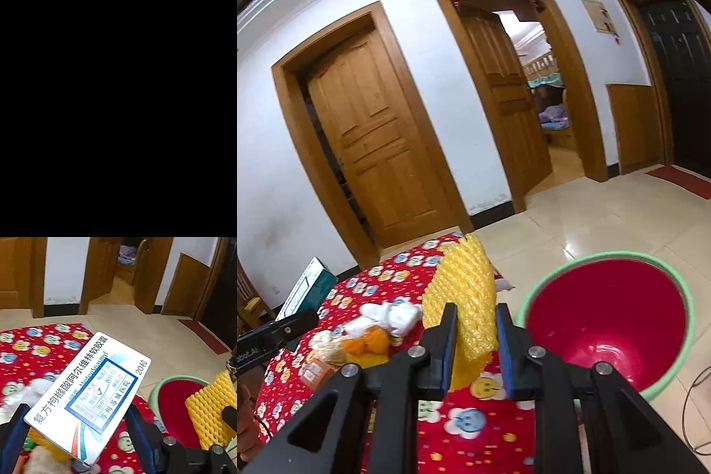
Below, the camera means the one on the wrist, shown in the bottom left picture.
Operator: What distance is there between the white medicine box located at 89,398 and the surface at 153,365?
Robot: 1.31 m
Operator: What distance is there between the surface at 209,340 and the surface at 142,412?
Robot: 2.26 m
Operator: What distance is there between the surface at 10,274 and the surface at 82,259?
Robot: 0.68 m
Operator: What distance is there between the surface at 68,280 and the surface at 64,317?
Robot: 0.36 m
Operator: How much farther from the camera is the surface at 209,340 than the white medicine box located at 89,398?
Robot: 2.07 m
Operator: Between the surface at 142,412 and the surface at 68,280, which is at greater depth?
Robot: the surface at 68,280
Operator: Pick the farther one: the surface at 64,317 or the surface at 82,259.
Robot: the surface at 64,317
